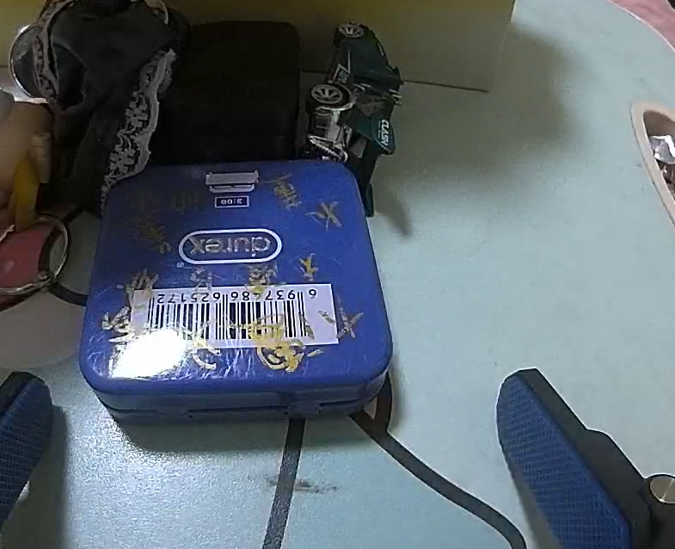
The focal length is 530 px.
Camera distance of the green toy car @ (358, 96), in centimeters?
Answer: Roughly 14.7 centimeters.
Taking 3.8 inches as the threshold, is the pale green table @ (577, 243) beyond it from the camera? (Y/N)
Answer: Y
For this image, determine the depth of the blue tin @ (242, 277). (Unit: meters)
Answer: I'd say 0.111 meters.
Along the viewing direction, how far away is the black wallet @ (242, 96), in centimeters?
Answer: About 14.0 centimeters.
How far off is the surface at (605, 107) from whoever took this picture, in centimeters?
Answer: That's 20.5 centimeters.
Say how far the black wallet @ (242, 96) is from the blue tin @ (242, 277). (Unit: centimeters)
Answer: It's about 5.8 centimeters.
